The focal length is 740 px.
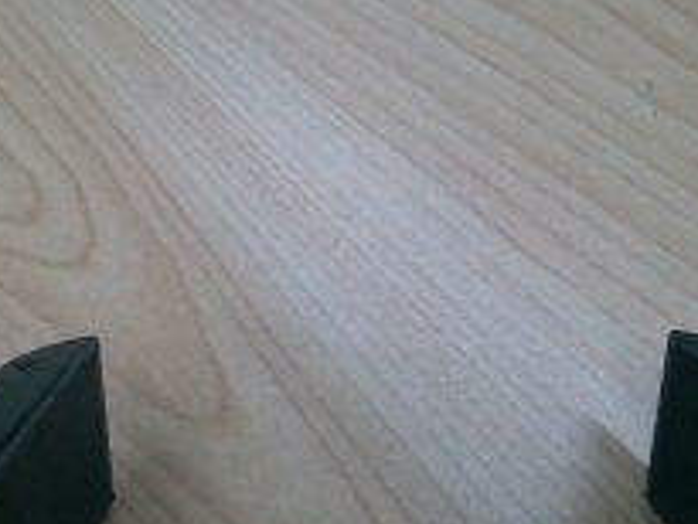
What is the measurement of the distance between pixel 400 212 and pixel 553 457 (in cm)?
5.7

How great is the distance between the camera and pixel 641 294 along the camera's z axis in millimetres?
145

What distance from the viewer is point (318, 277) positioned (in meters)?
0.145

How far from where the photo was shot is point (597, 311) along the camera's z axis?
14.3 cm

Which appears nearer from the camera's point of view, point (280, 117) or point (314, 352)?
point (314, 352)

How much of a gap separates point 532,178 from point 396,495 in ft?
0.241

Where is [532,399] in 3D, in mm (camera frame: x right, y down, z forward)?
(33, 25, 134)

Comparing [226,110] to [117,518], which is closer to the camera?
[117,518]

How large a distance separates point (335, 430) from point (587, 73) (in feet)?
0.339

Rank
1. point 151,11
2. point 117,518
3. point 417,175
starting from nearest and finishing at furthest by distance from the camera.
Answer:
1. point 117,518
2. point 417,175
3. point 151,11

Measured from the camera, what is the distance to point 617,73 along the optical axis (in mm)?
176

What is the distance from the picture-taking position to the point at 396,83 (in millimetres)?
172

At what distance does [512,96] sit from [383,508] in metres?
0.097

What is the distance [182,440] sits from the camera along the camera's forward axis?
128 millimetres

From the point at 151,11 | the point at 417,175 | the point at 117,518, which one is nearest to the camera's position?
the point at 117,518

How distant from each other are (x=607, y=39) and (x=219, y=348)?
0.118 metres

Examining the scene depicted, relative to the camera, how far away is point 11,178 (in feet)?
0.509

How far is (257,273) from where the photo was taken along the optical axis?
0.475 ft

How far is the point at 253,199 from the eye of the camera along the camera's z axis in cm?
15.4

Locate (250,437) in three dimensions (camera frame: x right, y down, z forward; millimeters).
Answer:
(-17, 31, 128)

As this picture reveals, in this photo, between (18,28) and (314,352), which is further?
(18,28)

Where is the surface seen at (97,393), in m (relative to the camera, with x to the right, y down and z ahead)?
(-0.032, 0.017, 0.091)

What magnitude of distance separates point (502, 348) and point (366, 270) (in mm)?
30
